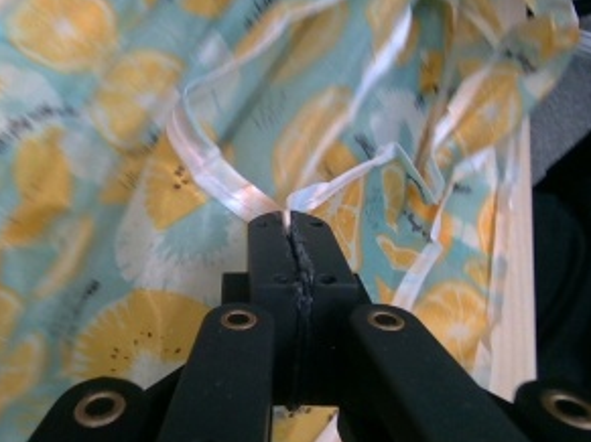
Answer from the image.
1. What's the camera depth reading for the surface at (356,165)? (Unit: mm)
196 mm
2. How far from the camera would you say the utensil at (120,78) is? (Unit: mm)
I can't see the utensil here.
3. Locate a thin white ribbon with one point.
(222,181)
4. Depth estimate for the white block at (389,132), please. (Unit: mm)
I don't see any white block in this image.
